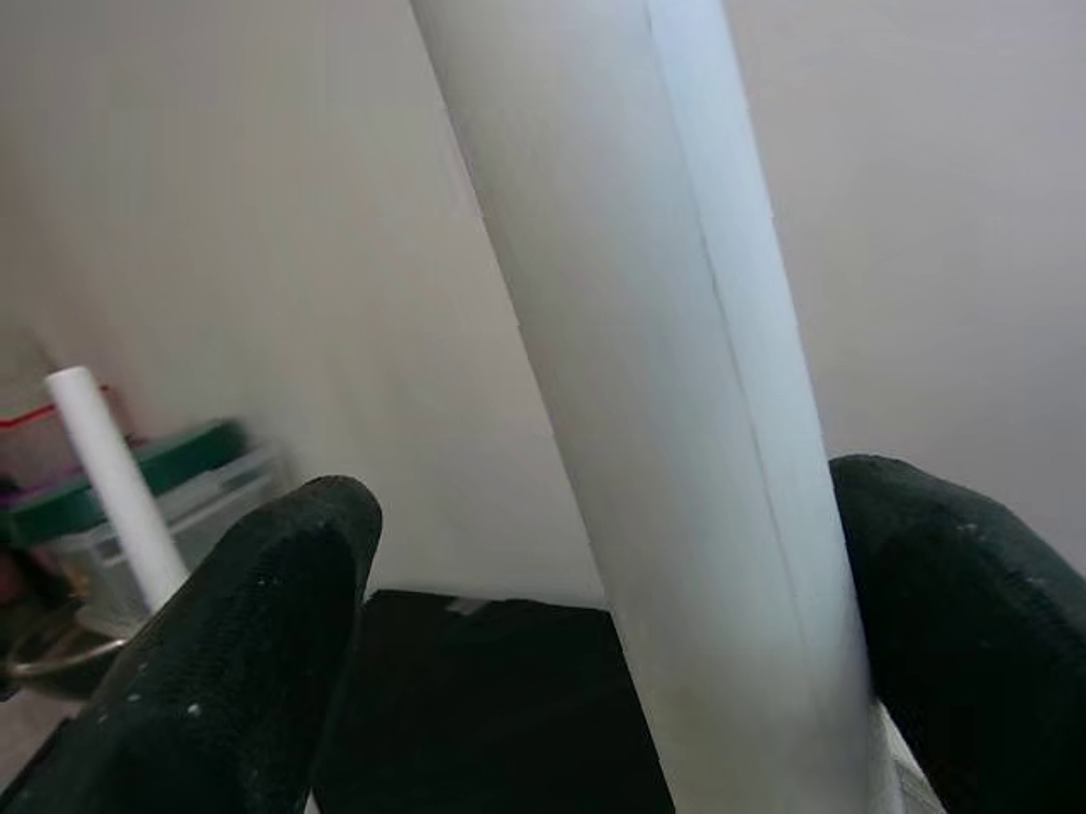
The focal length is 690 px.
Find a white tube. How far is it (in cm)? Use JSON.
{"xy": [623, 202], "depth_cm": 6.1}
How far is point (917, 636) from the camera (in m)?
0.071
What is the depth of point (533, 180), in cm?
6.3
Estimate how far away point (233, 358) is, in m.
0.829
